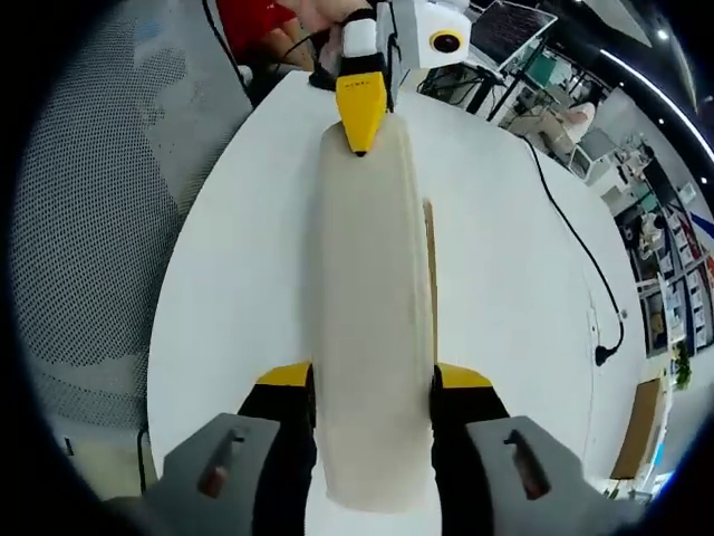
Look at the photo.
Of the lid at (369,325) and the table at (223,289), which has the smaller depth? The lid is closer to the camera.
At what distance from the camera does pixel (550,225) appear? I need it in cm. Its depth is about 32.1 cm.
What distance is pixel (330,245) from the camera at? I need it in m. Roughly 0.108 m from the viewpoint.
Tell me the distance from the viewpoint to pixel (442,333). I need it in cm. Close to 19.5 cm.
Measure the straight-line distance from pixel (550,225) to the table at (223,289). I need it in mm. The distance is about 472 mm.
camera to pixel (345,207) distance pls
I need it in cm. About 11.1 cm from the camera.
